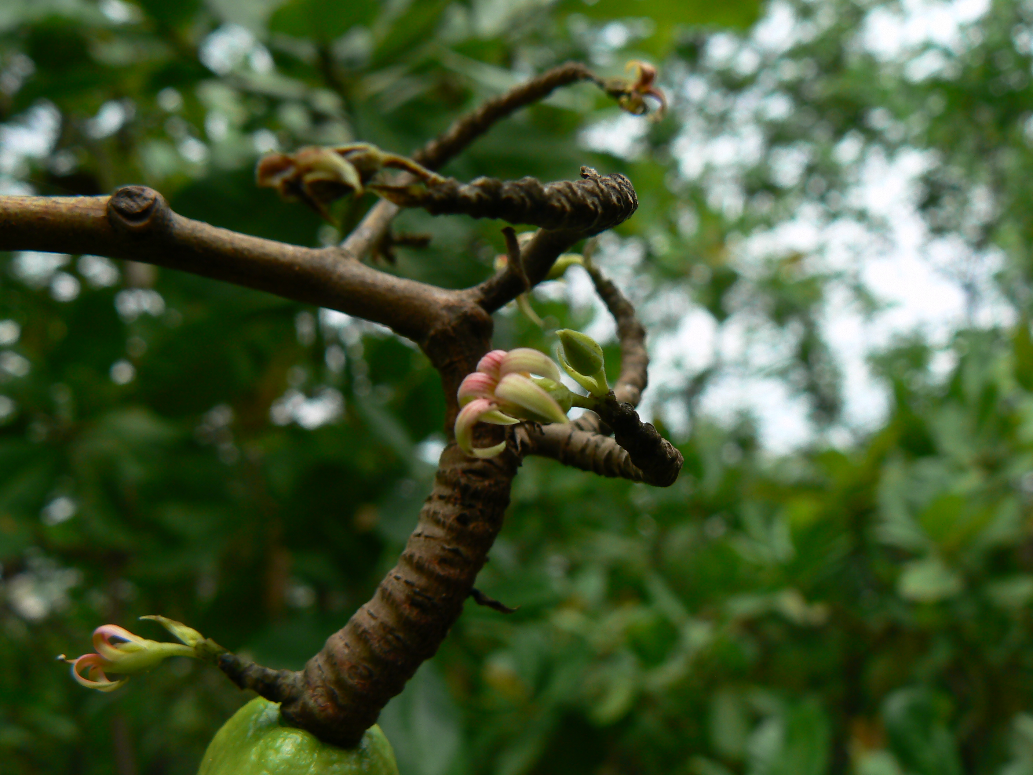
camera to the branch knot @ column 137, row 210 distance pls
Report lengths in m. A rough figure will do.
0.09
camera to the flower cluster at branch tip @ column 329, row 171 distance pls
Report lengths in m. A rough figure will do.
0.11
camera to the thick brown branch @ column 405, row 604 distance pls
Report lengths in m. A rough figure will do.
0.10
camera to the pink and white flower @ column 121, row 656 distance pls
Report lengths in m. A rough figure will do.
0.09
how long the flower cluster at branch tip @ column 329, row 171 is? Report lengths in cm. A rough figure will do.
2
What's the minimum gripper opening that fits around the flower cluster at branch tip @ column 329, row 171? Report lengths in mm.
8
